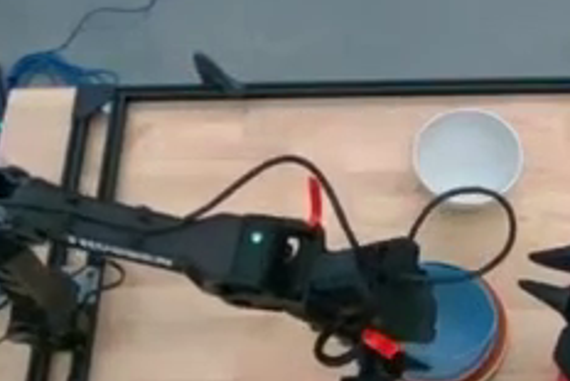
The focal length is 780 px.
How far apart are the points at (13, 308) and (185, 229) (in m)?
0.343
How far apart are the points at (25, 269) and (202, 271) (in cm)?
26.3
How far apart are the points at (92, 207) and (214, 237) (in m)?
0.104
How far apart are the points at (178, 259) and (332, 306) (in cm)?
13.7
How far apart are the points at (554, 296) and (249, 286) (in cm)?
27.4
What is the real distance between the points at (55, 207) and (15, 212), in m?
0.030
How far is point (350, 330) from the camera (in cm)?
74.2
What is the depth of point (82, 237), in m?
0.643
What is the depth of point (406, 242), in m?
0.808
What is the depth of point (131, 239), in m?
0.653
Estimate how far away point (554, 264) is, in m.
0.757
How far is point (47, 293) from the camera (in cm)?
88.2
